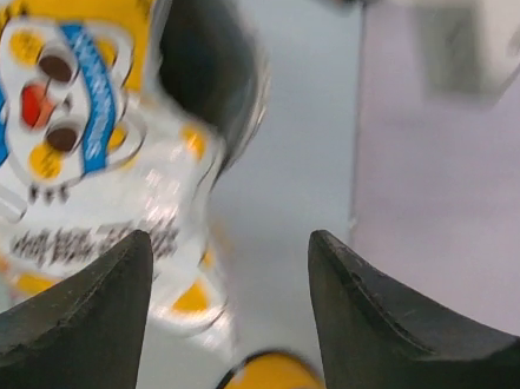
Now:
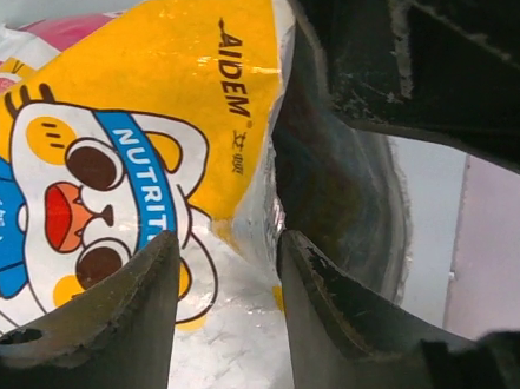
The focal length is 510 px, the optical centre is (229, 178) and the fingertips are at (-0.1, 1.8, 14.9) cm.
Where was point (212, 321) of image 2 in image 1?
[141, 161]
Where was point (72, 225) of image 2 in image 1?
[41, 112]
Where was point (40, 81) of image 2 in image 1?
[21, 1]
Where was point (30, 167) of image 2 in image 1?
[10, 73]
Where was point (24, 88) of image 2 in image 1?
[8, 9]
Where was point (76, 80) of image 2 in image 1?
[45, 0]
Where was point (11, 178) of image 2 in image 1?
out of view
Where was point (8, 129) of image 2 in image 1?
out of view
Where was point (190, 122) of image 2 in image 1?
[123, 23]
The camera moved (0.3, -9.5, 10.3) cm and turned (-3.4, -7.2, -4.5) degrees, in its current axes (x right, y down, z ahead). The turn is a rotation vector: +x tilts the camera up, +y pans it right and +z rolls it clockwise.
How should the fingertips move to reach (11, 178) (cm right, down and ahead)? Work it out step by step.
In image 1: out of view, so can't triangulate
Depth by eye ≈ 22.4 cm
Right of the camera = (x - centre x) · depth / focal length = (11 - 229) · 22.4 / 510 = -9.6 cm
Down from the camera = (y - centre y) · depth / focal length = (178 - 178) · 22.4 / 510 = 0.0 cm
From the fingertips = (right, down, depth) - fingertips = (-9.6, 0.0, 22.4) - (-0.1, 1.8, 14.9) = (-9.5, -1.8, 7.5) cm
Between the fingers? no
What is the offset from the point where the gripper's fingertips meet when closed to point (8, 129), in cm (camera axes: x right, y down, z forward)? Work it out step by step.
In image 1: out of view, so can't triangulate
Depth by eye ≈ 21.7 cm
Right of the camera = (x - centre x) · depth / focal length = (8 - 229) · 21.7 / 510 = -9.4 cm
Down from the camera = (y - centre y) · depth / focal length = (129 - 178) · 21.7 / 510 = -2.1 cm
From the fingertips = (right, down, depth) - fingertips = (-9.4, -2.1, 21.7) - (-0.1, 1.8, 14.9) = (-9.3, -3.9, 6.8) cm
Between the fingers? no
